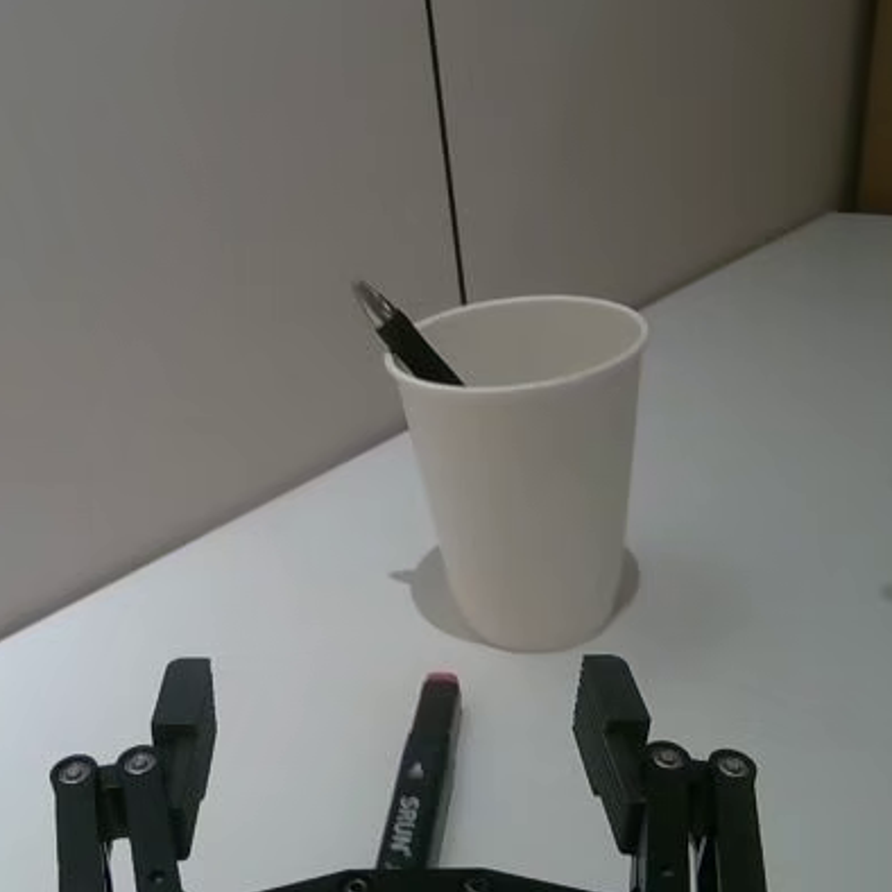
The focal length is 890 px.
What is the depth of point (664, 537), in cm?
38.6
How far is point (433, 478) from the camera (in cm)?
31.0
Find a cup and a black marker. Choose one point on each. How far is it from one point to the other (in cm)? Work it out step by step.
Cup: pixel (526, 447), depth ≈ 28.0 cm
Black marker: pixel (424, 775), depth ≈ 27.2 cm
Offset across the image ≈ 10.6 cm
Depth offset = 28.0 − 27.2 = 0.8 cm
Straight-line distance = √(offset across the image² + depth offset²) = √(10.6² + 0.8²) = 10.6 cm
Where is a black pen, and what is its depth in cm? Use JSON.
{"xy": [395, 327], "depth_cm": 30.5}
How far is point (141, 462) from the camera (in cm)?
42.5
